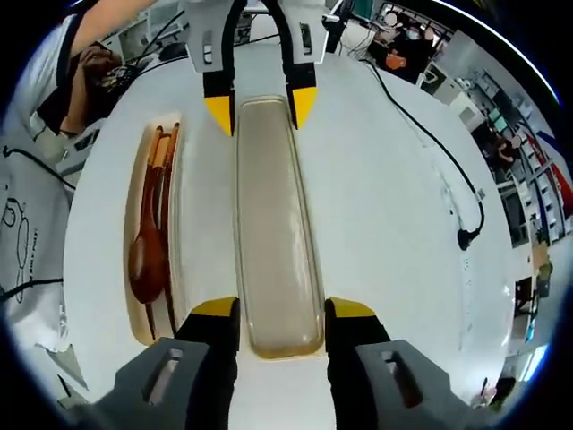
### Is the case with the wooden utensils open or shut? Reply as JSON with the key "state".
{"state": "open"}

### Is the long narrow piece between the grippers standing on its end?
No, it's lying flat.

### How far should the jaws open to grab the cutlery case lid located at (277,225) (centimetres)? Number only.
5.2

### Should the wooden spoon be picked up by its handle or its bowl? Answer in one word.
Handle

